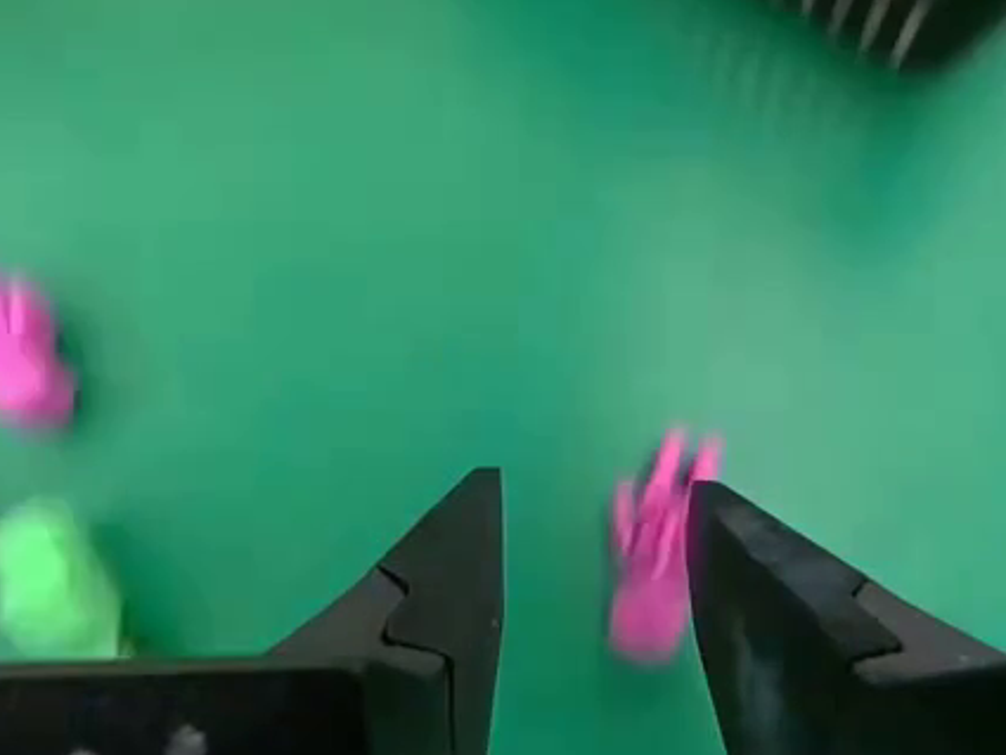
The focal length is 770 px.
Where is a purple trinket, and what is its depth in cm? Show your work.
Position in the image: (654, 550)
Edge pixels: (629, 659), (677, 430)
Apparent size = √((677 - 629)² + (659 - 430)²) = 234 px
Real size ≈ 4.2 cm
Distance from the camera = focal length × real size / apparent size = 770 × 4.2 / 234 = 13.8 cm
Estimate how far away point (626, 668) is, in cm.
13.3
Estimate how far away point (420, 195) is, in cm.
16.4
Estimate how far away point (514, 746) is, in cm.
12.9
